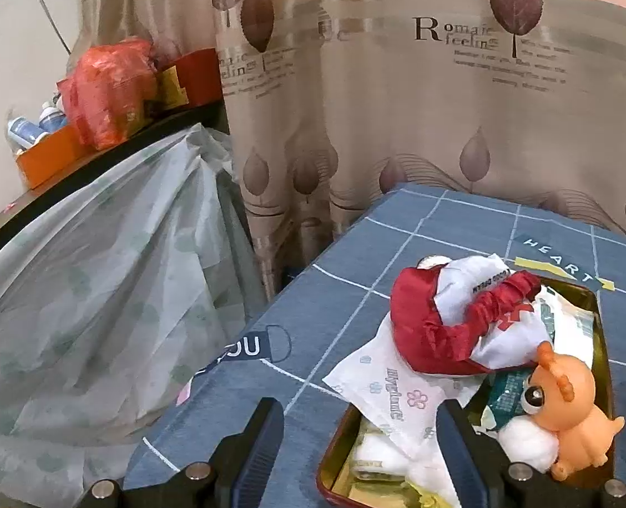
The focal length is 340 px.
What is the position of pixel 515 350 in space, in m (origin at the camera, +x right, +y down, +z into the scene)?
(0.130, 0.059, 0.185)

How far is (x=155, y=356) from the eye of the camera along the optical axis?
2.064 feet

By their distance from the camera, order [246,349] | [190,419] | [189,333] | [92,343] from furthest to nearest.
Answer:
1. [189,333]
2. [92,343]
3. [246,349]
4. [190,419]

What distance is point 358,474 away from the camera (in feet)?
0.60

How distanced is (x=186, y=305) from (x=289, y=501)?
1.718ft

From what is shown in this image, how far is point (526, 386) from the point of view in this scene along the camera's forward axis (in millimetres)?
159

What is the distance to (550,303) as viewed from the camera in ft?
0.73

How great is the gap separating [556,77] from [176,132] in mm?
690

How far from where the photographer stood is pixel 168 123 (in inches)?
25.07

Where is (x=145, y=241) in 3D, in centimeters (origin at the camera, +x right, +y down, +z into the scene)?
(-32.4, -3.5, 60.4)

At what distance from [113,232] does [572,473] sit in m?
0.71

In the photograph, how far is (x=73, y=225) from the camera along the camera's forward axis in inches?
19.44

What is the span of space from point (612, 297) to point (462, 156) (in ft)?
1.03

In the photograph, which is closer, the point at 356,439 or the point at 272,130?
the point at 356,439

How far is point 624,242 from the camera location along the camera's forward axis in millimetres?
354

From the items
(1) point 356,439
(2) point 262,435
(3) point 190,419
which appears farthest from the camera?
(3) point 190,419

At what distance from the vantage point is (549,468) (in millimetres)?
133

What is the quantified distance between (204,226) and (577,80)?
0.70 m

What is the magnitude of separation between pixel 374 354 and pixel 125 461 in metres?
0.68

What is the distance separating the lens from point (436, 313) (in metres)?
0.20

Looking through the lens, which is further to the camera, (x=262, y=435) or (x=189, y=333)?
(x=189, y=333)

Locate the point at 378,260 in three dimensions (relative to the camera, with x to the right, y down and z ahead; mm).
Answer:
(76, 7, 394)
